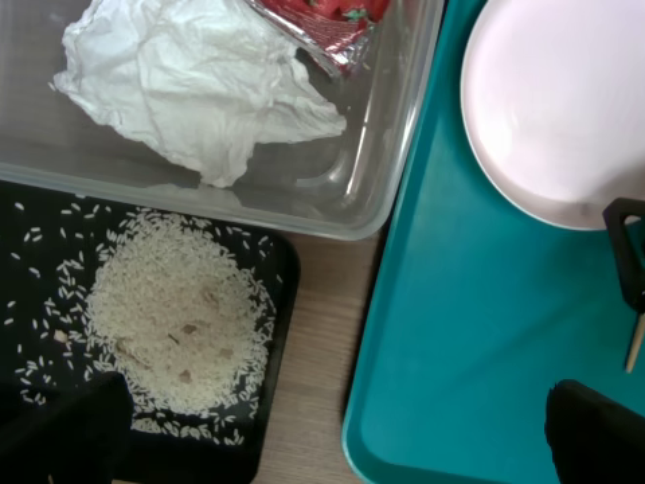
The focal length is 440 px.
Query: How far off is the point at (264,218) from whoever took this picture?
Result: About 0.212 m
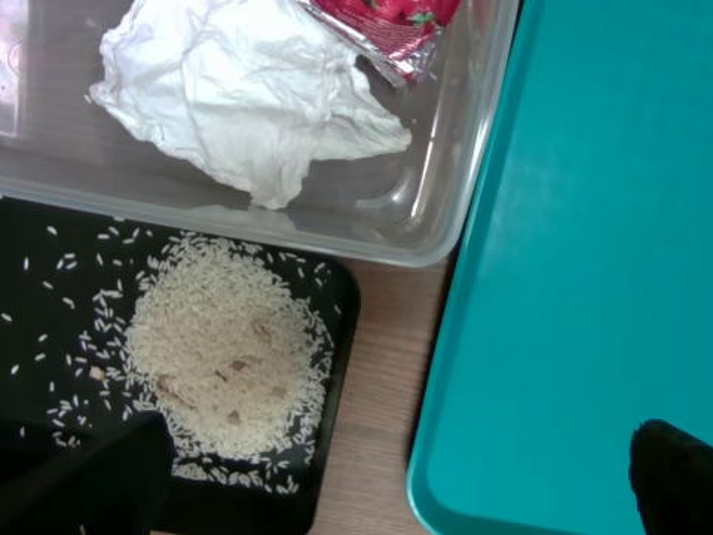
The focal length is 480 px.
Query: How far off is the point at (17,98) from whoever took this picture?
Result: About 0.305 m
